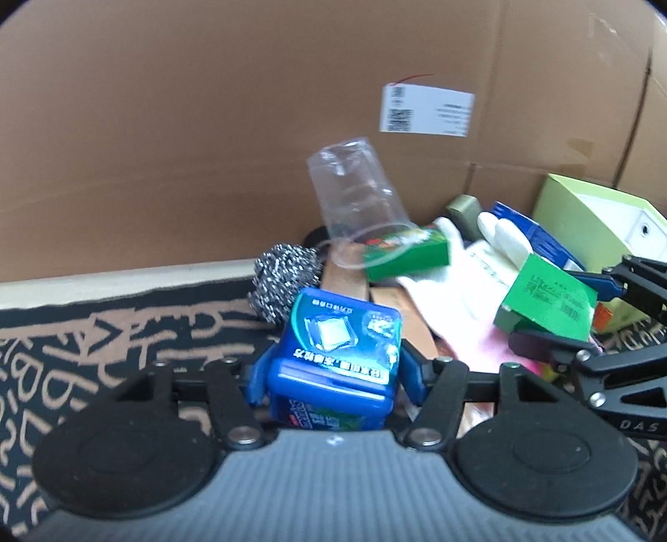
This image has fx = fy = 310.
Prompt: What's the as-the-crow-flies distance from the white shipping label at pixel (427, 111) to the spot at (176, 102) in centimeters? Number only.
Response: 20.0

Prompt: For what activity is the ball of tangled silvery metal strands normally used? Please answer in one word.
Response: Scrubbing

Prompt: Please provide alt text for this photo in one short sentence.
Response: A robotic gripper reaches towards a pile of assorted household items in front of a cardboard backdrop.

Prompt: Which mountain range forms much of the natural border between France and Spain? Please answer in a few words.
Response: The Pyrenees

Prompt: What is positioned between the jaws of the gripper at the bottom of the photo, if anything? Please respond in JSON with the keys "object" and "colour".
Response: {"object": "plastic container with a printed label", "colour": "blue"}

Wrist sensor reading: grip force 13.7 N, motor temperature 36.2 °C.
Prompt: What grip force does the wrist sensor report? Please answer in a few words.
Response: 13.7 N

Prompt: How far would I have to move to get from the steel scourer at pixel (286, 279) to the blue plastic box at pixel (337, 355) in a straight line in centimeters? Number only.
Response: 9.5

